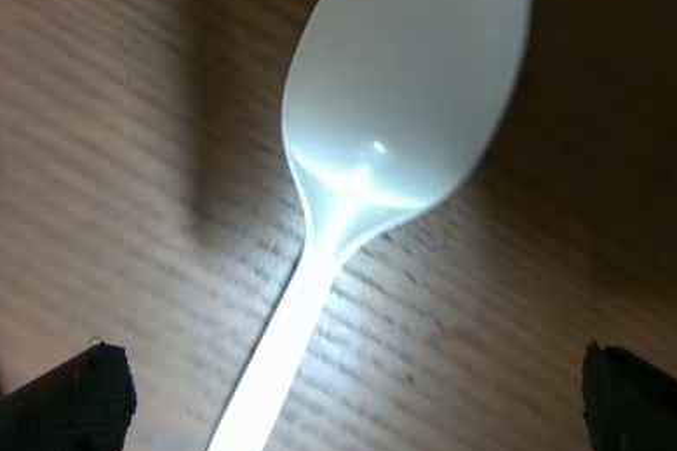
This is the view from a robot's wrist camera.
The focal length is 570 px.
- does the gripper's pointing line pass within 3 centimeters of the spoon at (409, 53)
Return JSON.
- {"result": false}
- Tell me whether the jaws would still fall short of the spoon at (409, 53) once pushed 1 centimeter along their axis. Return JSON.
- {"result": true}
